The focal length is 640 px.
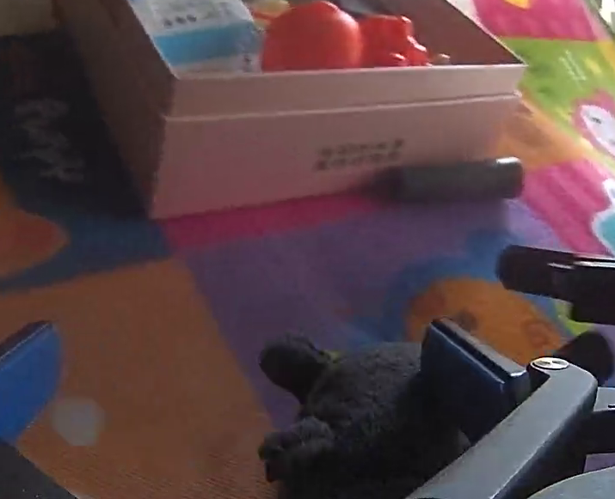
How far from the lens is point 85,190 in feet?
0.852

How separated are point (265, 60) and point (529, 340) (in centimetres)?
17.5

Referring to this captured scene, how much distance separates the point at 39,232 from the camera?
23.7 centimetres

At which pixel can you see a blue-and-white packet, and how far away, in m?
(190, 16), 0.302 m

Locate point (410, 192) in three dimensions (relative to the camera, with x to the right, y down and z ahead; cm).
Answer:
(5.0, -2.7, 30.7)

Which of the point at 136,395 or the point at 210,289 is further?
the point at 210,289

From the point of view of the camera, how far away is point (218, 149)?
0.802 ft

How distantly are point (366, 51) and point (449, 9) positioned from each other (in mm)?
85

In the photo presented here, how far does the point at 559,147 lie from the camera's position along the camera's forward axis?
1.303ft

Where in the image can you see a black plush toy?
(366, 424)

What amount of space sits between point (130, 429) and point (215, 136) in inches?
4.42

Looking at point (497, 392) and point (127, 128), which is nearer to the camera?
point (497, 392)

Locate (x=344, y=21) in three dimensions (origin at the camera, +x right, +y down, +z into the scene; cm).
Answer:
(1.8, -10.5, 28.5)

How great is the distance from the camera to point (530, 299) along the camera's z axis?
28.6 cm

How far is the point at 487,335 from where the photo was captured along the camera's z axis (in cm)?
26.3

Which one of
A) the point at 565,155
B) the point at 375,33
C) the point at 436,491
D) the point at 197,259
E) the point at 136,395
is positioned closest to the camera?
the point at 436,491

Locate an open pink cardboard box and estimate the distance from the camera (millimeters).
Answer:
(323, 141), 269 millimeters

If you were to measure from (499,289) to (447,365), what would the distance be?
0.162 metres

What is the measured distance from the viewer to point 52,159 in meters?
0.267

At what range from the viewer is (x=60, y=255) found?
0.232 m
